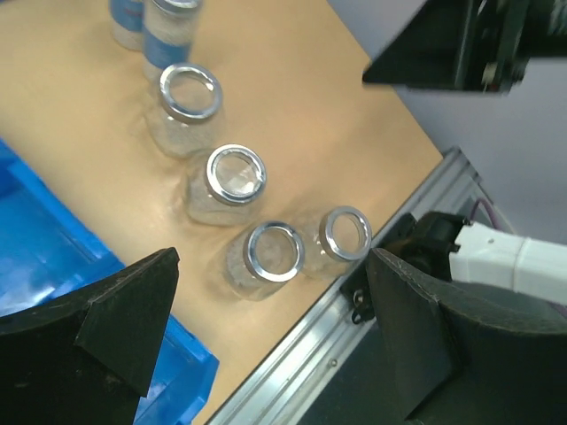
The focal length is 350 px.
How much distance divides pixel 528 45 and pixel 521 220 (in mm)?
551

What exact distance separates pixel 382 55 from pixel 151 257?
21.9cm

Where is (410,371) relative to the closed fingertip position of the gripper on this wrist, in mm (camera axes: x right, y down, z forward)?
(44, 30, -45)

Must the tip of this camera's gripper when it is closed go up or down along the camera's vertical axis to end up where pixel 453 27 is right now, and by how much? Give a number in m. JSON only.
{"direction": "up", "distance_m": 0.138}

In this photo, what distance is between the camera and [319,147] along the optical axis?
0.55 m

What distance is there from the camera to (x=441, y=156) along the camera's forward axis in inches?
26.15

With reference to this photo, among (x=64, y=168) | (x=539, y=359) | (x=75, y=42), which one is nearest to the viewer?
(x=539, y=359)

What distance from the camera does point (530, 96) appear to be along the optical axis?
53.6cm

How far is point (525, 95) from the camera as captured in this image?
1.770 ft

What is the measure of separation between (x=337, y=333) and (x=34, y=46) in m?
0.54

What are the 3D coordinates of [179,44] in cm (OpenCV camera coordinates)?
(-12.3, -19.9, 39.6)

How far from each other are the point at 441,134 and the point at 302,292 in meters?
0.43

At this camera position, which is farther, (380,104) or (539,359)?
(380,104)

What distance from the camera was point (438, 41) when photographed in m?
0.23

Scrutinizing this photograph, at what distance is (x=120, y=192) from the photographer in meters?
0.42

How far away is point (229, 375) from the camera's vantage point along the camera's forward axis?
0.42 metres

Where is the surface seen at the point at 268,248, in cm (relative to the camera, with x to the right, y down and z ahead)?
(-1.8, 3.3, 37.5)

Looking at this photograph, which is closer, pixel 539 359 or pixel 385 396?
pixel 539 359

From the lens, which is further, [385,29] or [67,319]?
[385,29]

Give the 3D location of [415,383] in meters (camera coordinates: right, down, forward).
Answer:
(0.038, 0.048, 0.100)

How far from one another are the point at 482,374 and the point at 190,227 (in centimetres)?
40.9

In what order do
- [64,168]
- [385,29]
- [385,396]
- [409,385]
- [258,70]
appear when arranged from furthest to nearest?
1. [385,29]
2. [258,70]
3. [385,396]
4. [64,168]
5. [409,385]

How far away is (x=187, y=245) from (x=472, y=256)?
1.121ft

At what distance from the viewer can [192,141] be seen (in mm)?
416

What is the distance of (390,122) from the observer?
2.069ft

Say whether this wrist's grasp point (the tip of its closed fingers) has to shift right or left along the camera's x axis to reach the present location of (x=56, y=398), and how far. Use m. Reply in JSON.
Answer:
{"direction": "left", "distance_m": 0.042}

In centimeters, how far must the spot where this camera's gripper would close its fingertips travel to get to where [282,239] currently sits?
23.6
